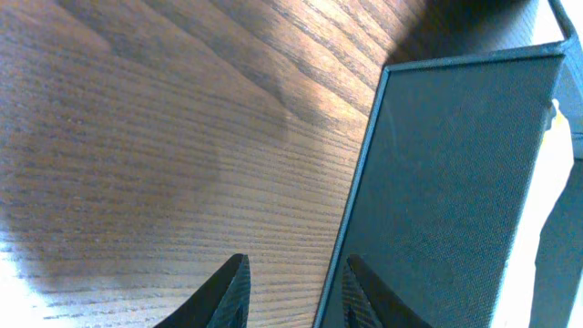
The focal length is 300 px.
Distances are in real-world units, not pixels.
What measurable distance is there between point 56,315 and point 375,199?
143 mm

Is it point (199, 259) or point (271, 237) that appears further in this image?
point (271, 237)

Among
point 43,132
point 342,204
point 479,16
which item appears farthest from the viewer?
point 479,16

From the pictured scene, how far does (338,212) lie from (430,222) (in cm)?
5.0

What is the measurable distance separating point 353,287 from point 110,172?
86 mm

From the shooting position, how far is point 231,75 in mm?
118

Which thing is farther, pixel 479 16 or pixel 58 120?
pixel 479 16

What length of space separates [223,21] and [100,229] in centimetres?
8.7

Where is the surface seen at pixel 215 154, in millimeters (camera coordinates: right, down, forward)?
(-32, -4, 120)

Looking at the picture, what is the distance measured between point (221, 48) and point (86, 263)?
90 mm

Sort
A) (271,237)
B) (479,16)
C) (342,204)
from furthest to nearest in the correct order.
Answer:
(479,16) > (342,204) > (271,237)

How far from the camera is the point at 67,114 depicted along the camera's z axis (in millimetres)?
89

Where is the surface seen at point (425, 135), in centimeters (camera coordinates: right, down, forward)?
(6.6, -1.5, 14.7)

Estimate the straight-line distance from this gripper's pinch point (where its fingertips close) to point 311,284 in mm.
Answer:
79

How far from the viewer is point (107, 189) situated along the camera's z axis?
99mm

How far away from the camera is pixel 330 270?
0.564 ft

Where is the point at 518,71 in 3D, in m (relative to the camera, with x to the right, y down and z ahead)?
(0.093, -0.038, 0.121)

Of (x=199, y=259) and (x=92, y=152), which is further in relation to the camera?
(x=199, y=259)

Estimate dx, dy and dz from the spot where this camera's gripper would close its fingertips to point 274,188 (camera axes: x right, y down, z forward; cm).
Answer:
(-0.8, -2.3, 4.4)

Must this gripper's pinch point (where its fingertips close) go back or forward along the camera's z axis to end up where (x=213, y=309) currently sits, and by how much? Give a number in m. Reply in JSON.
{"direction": "back", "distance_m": 0.035}

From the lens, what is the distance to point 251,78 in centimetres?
12.4

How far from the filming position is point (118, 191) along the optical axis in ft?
0.332

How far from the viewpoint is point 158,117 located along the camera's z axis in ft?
0.343

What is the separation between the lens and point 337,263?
0.562 feet

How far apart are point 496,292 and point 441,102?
86 millimetres

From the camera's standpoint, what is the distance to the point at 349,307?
0.273 ft

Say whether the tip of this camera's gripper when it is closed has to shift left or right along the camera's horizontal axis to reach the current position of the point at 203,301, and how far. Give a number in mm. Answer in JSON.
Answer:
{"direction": "left", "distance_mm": 18}
